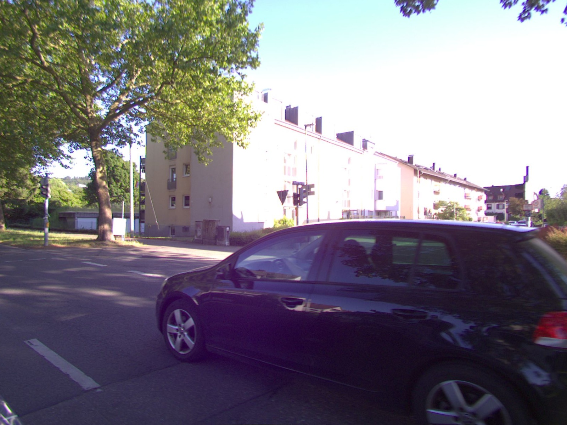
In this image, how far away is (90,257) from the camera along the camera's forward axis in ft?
40.0

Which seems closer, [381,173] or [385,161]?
[381,173]

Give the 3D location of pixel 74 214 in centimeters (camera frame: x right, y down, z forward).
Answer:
(-2668, 24, 4361)

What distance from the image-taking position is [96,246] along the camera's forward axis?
1573 centimetres

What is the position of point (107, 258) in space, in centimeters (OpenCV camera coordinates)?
(-615, 157, 1204)

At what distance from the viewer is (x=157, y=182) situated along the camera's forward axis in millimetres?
33026

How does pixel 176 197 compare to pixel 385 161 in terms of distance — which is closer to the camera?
pixel 176 197

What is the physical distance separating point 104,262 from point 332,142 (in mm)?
32303

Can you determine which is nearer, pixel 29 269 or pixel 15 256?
pixel 29 269

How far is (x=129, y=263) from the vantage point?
10.6 meters

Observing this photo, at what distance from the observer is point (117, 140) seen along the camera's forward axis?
912 inches

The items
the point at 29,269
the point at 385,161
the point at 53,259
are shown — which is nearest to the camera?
the point at 29,269

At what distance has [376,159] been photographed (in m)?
49.9

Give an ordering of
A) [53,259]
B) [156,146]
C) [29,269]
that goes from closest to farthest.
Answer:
[29,269]
[53,259]
[156,146]

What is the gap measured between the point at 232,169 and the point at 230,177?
24.3 inches

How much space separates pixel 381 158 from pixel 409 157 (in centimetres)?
2199

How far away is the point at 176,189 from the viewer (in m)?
31.2

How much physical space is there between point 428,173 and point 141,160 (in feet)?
177

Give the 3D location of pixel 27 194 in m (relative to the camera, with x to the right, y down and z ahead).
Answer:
(-41.43, -2.83, 54.82)

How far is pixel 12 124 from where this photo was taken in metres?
28.1

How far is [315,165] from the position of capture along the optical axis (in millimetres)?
36873

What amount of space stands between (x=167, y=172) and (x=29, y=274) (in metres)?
24.9

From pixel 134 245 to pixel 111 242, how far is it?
3.45 ft
